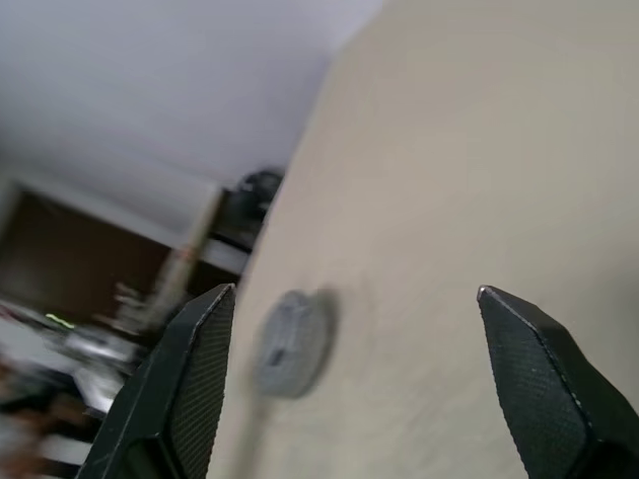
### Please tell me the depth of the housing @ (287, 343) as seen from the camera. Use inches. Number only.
14.2

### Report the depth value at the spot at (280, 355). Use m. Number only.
0.365

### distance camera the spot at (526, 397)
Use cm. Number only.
8.0

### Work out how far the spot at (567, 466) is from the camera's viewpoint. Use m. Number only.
0.066

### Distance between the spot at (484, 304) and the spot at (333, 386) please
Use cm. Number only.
24.5

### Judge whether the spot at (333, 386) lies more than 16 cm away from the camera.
Yep.

